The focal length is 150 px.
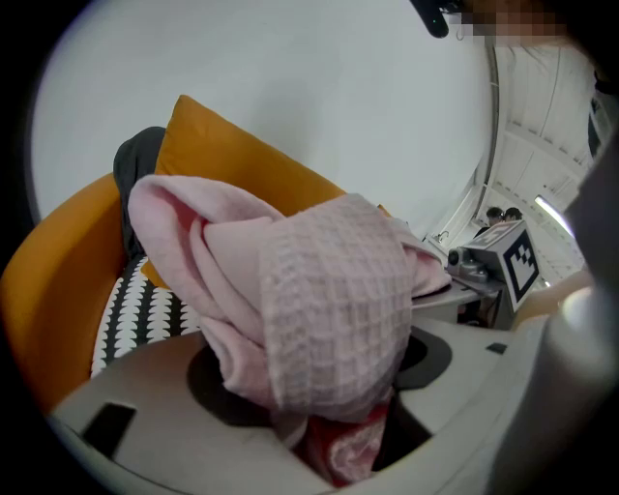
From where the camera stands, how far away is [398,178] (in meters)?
0.65

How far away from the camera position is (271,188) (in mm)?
290

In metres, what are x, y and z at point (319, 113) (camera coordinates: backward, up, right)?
(-0.364, 0.412, 0.022)

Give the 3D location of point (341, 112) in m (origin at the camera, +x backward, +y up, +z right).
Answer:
(-0.380, 0.441, 0.097)

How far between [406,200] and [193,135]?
99.7cm

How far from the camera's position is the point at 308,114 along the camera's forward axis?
0.36 meters

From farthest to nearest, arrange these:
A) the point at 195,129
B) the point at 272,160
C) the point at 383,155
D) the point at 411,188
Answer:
the point at 411,188 > the point at 383,155 > the point at 272,160 > the point at 195,129

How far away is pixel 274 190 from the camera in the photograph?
29.7cm

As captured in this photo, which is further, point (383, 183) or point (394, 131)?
point (383, 183)

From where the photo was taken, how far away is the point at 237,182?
0.25m

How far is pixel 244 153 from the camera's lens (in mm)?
231

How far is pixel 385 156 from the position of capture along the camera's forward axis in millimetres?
543

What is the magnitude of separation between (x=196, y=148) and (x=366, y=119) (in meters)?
0.54

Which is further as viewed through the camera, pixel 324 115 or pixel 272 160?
pixel 324 115

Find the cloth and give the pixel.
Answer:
[319,301]

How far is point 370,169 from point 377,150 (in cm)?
8.7

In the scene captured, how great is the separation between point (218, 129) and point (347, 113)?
424mm

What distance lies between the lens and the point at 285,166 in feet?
0.94
